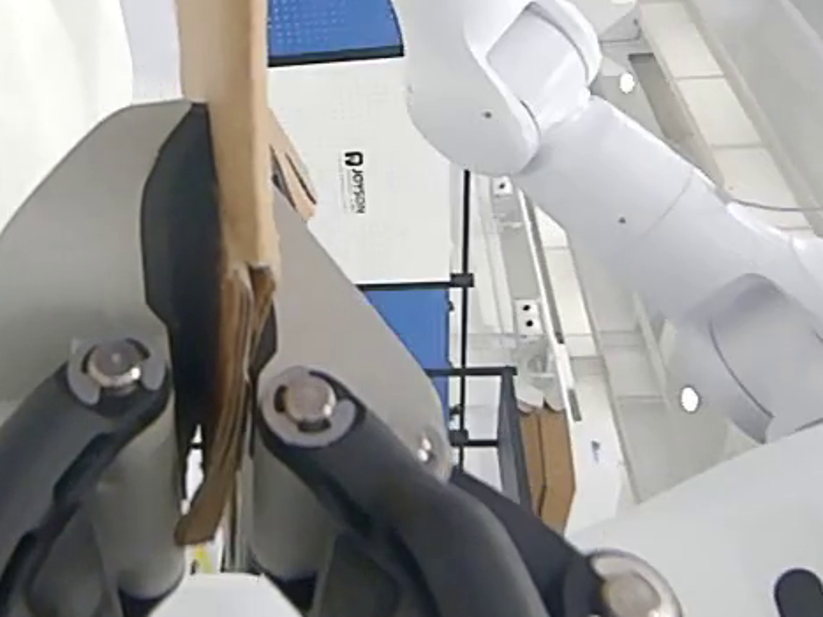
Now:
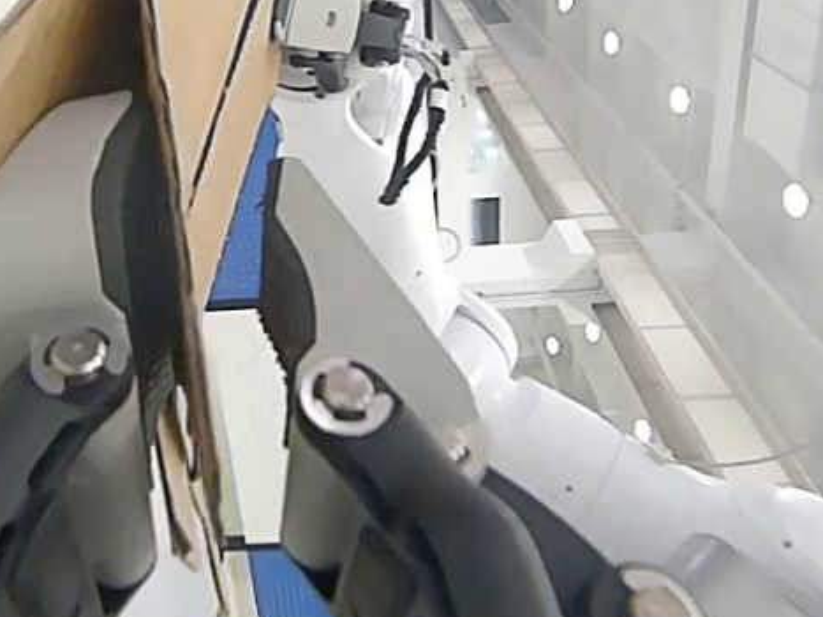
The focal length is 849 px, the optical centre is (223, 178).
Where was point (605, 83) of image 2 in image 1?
out of view
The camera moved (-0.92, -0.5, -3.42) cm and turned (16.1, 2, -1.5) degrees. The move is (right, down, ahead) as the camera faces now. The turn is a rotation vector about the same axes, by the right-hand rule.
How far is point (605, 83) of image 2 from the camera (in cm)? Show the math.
Same point in image 1: out of view, so can't triangulate
Estimated depth ≈ 672.3 cm
